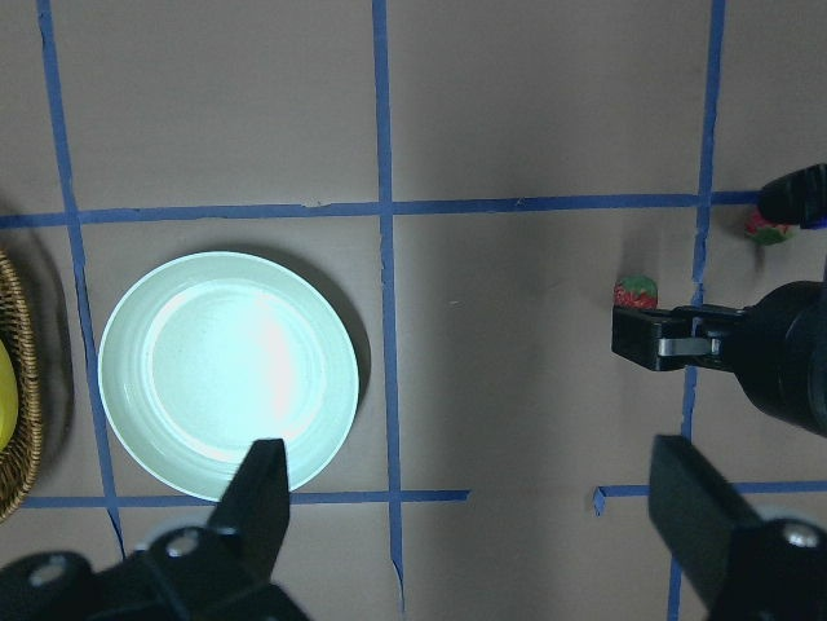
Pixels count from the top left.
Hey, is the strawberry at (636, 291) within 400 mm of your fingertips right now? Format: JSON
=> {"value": true}
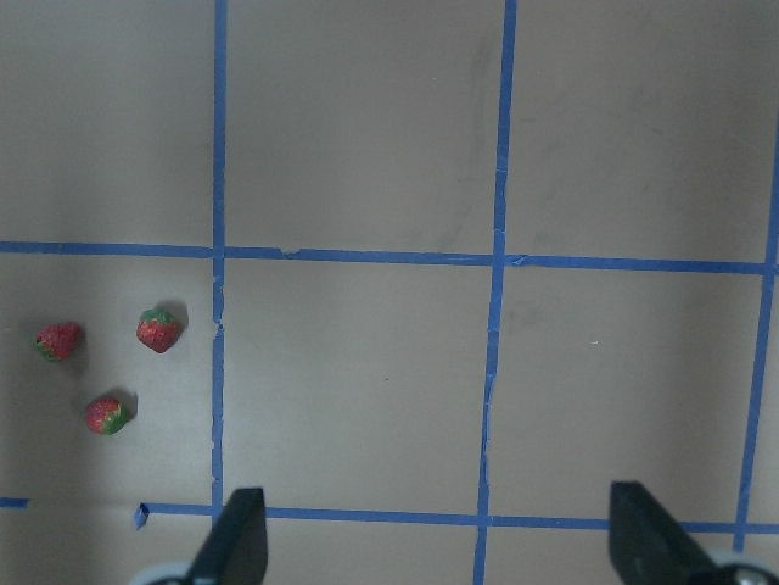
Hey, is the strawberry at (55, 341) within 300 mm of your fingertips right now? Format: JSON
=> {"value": false}
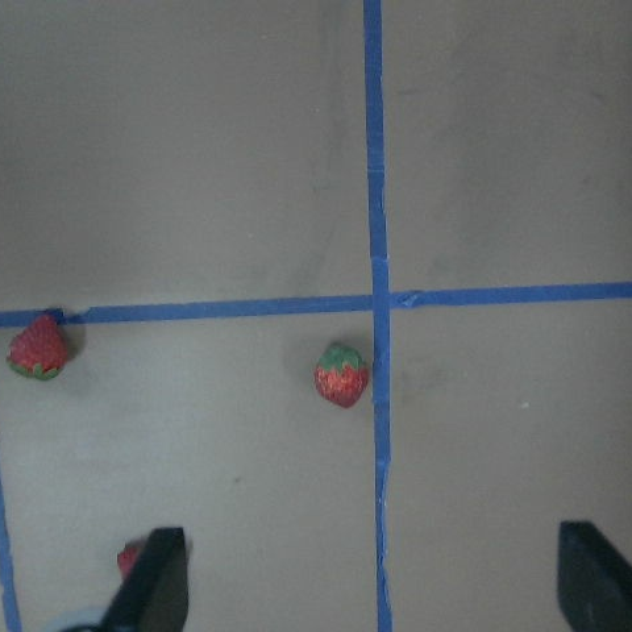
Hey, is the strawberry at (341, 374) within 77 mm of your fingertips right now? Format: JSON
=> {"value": false}
